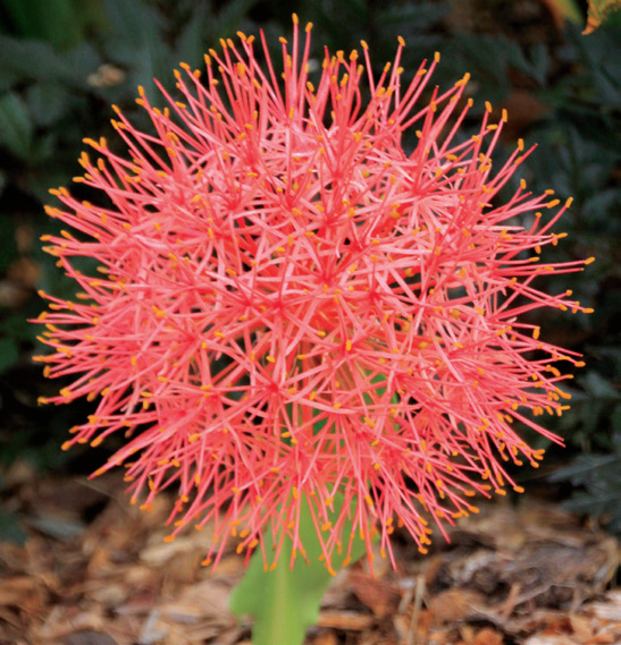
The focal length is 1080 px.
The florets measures 17.0 cm across.
